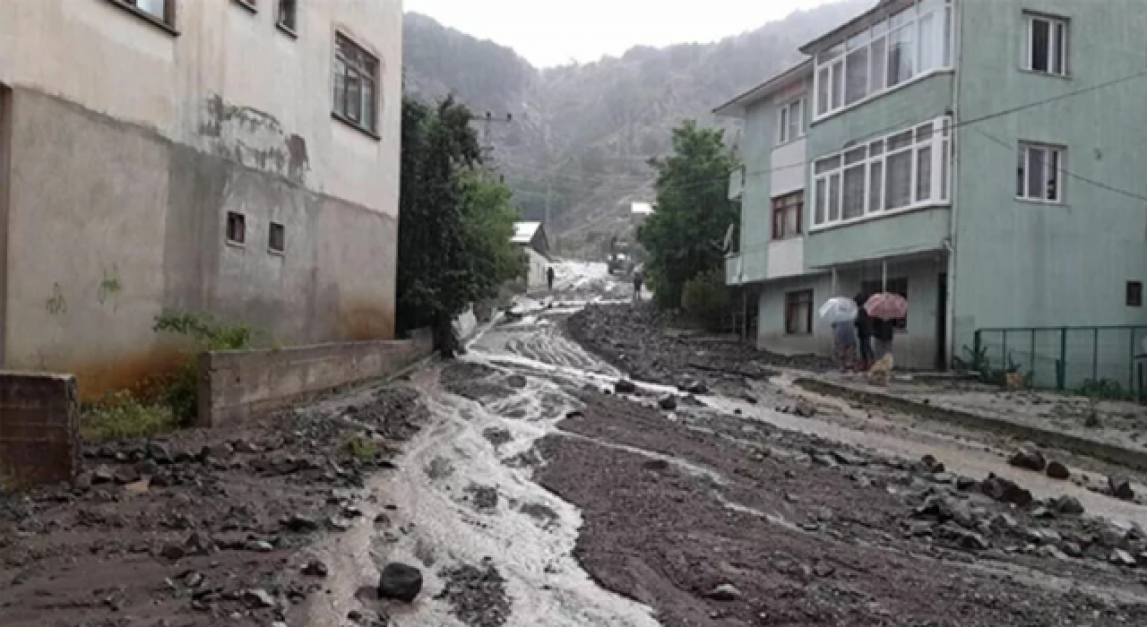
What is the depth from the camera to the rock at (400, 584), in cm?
580.5
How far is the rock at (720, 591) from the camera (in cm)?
594.1
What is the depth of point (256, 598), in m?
5.398
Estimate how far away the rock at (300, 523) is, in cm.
707.0
